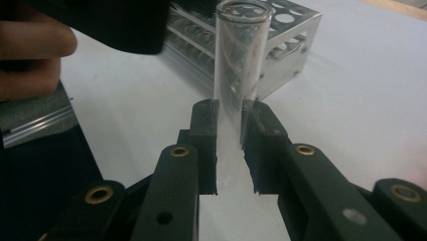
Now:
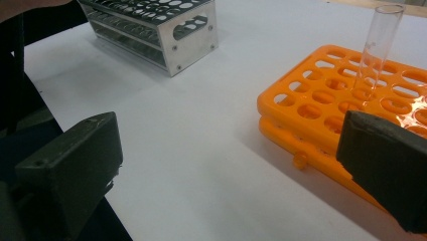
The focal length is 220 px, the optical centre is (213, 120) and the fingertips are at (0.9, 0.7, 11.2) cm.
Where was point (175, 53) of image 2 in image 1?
[260, 82]
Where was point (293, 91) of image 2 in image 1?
out of view
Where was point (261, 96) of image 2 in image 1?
out of view
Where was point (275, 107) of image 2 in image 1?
out of view
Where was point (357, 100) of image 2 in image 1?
out of view
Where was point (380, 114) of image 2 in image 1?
out of view
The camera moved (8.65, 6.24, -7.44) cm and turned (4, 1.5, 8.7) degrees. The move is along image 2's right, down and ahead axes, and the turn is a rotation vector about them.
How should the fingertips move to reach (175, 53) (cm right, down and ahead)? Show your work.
Same point in image 1: (260, 82)
Lens distortion: small
Without the rotation = (260, 82) rotated by (-4, -1.5, -8.7) degrees = (249, 92)
Disparity in x = 249 - 175 = 74 px
Pixels from centre = 249 - 213 = 36 px
Depth = (focal length * move right - pixels from centre * move ahead) / disparity = (220 * 8.65 - 36 * (-7.44)) / 74 = (1903 - (-267.84)) / 74 = 2170.84 / 74 = 29.3 cm
Right of the camera = (x - centre x) * depth / focal length = (175 - 213) * 29.3 / 220 = -5.1 cm
Down from the camera = (y - centre y) * depth / focal length = (53 - 120) * 29.3 / 220 = -8.9 cm
From the fingertips = (right, down, depth) - fingertips = (-5.1, -8.9, 29.3) - (0.9, 0.7, 11.2) = (-6.0, -9.6, 18.1) cm
Is that point where the fingertips would close? no
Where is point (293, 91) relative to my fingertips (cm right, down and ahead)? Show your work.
Same point in image 1: out of view, so can't triangulate
Depth ≈ 19.0 cm
Right of the camera = (x - centre x) * depth / focal length = (293 - 213) * 19.0 / 220 = 6.9 cm
Down from the camera = (y - centre y) * depth / focal length = (91 - 120) * 19.0 / 220 = -2.5 cm
From the fingertips = (right, down, depth) - fingertips = (6.9, -2.5, 19.0) - (0.9, 0.7, 11.2) = (6.0, -3.2, 7.8) cm
Is that point where the fingertips would close? no
